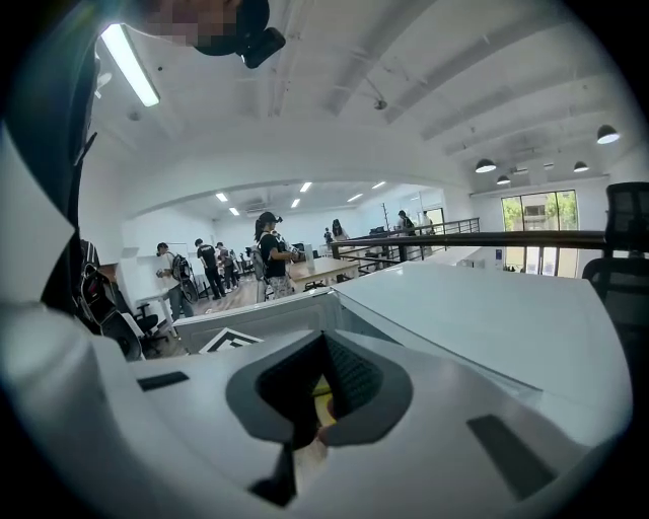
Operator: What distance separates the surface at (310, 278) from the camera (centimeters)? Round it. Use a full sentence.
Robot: From where the picture was taken, the surface at (310, 278) is about 163 cm away.
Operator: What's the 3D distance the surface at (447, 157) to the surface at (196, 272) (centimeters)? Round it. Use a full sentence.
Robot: Going straight from the surface at (447, 157) to the surface at (196, 272) covers 875 cm.
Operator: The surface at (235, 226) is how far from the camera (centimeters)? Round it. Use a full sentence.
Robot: Along the camera's viewing axis, the surface at (235, 226) is 471 cm out.
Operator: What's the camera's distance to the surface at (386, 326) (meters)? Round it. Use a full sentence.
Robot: The surface at (386, 326) is at a depth of 0.19 m.
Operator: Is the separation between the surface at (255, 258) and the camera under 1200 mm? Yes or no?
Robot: no
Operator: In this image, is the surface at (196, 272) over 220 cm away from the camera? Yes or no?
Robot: yes
